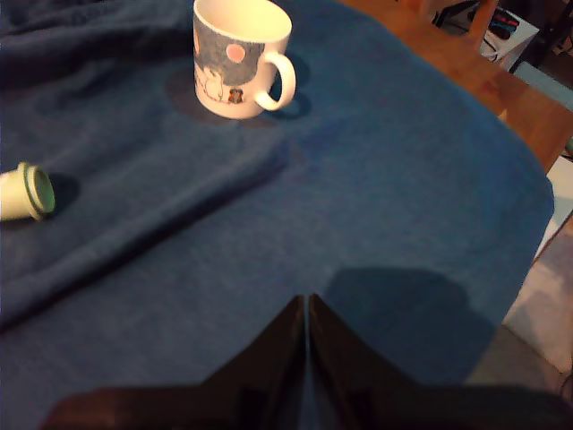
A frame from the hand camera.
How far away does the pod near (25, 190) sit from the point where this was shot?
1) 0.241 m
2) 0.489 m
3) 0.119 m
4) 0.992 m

1

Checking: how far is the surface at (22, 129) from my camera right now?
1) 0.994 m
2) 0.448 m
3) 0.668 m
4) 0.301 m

4

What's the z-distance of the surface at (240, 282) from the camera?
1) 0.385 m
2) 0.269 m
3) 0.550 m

2

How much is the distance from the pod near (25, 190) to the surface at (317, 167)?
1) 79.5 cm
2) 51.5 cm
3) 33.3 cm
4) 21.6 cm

4

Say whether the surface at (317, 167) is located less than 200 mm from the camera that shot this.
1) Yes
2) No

2

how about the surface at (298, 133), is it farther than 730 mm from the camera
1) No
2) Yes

1

